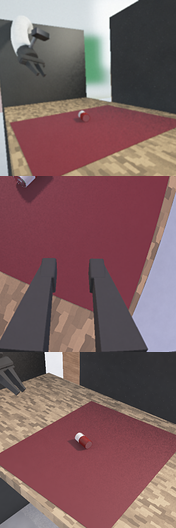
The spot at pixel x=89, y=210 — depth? Approx. 0.317m.
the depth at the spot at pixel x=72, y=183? Approx. 0.317m.
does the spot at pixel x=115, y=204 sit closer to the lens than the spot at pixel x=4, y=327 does No.
